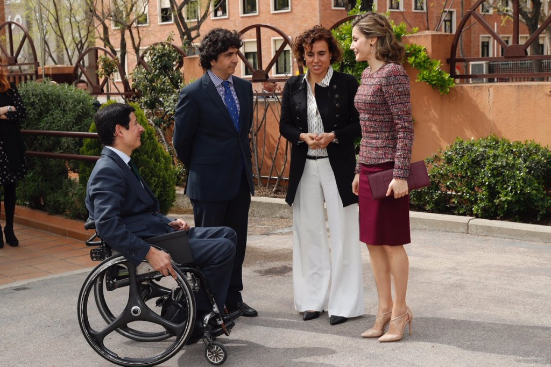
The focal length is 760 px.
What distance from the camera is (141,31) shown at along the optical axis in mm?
40875

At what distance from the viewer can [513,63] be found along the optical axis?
41.4 feet

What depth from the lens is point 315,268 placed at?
5.21m

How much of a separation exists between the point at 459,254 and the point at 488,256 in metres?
0.25

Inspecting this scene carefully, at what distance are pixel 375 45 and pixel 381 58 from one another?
3.4 inches

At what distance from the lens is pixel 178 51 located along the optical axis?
1245 centimetres

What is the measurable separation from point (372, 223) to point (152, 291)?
54.1 inches

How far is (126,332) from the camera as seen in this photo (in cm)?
445

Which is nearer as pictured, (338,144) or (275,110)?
(338,144)

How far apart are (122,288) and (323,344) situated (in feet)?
6.72

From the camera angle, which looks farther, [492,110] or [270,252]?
[492,110]

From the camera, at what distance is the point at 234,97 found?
516 cm

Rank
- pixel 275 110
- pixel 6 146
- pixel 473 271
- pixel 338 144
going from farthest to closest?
pixel 275 110 → pixel 6 146 → pixel 473 271 → pixel 338 144

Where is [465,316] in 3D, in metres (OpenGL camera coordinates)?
(1.26, -0.88, -5.02)

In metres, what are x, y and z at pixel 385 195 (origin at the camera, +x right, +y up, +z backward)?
(0.64, -0.07, -4.43)

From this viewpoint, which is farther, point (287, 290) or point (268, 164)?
point (268, 164)

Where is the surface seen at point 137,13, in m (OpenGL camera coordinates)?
(-5.43, 6.69, -29.77)

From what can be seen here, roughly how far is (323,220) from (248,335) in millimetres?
957

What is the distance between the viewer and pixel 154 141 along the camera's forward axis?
7.69 meters

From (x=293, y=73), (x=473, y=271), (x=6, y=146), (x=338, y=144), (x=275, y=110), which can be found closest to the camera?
(x=338, y=144)

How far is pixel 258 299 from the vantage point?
220 inches

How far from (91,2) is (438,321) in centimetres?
2462

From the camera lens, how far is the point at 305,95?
202 inches
